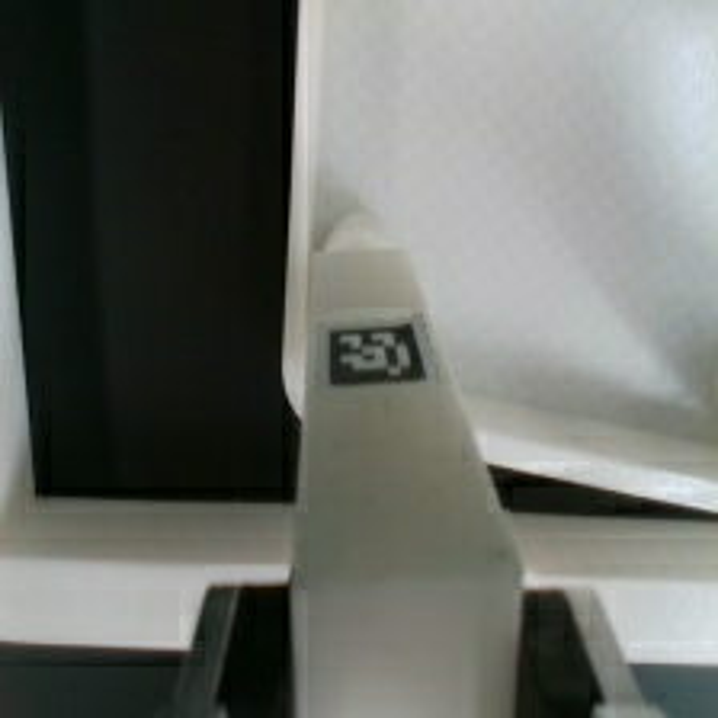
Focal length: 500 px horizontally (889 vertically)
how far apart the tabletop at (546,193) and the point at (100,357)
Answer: The 3D distance between the tabletop at (546,193) and the point at (100,357) comes to 7.3 inches.
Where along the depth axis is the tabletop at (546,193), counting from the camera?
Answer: The z-distance from the camera to the tabletop at (546,193) is 7.9 inches.
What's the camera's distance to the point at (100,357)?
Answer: The z-distance from the camera to the point at (100,357) is 8.3 inches.
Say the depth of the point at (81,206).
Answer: Seen from the camera, the point at (81,206) lies at a depth of 7.9 inches.
